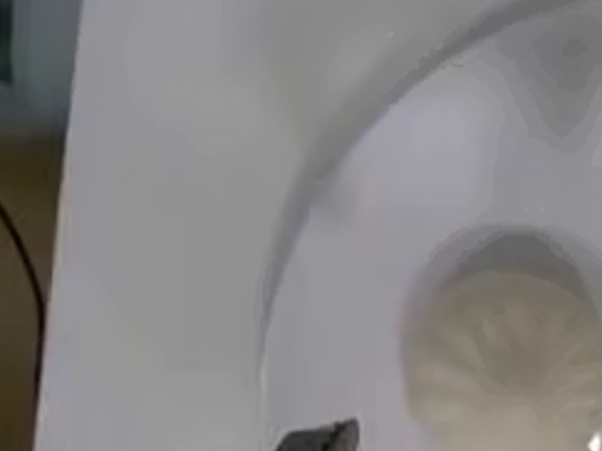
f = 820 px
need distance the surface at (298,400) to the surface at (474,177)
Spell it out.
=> eleven centimetres
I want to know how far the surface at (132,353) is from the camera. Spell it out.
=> thirty-five centimetres
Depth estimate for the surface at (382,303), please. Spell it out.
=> thirty-two centimetres
